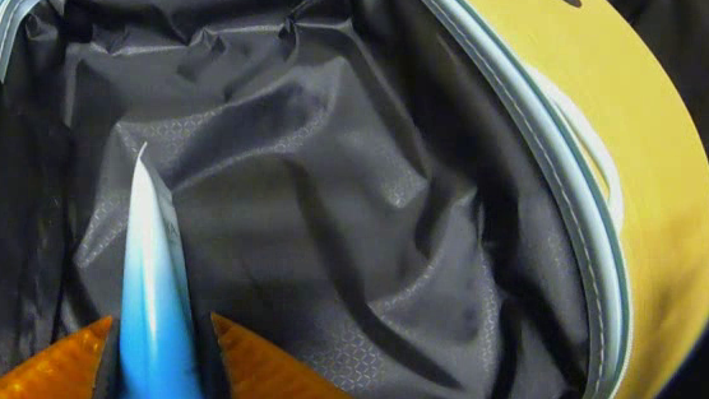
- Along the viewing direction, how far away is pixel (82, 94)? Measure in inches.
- around 6.6 inches
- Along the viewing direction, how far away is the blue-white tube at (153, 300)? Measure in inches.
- around 4.7 inches
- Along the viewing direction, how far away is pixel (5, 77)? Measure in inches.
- around 4.5 inches
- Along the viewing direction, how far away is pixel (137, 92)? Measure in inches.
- around 7.1 inches
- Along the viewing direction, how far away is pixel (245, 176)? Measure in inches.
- around 7.3 inches
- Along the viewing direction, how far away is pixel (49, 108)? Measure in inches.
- around 5.7 inches
